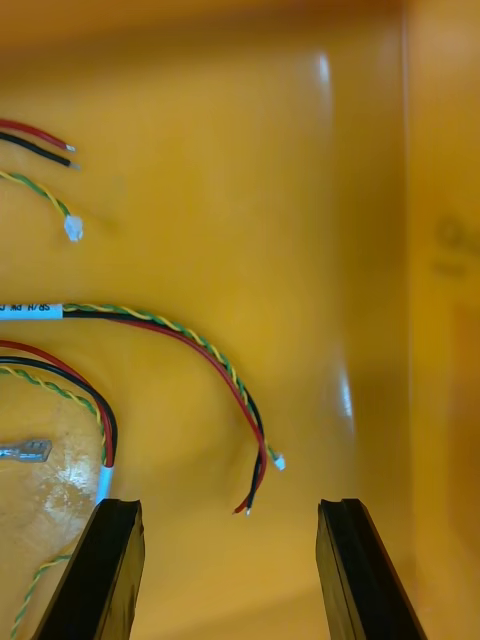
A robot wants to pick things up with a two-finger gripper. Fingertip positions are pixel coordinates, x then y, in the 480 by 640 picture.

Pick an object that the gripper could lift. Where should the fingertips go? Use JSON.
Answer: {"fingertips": [[214, 429], [282, 426]]}

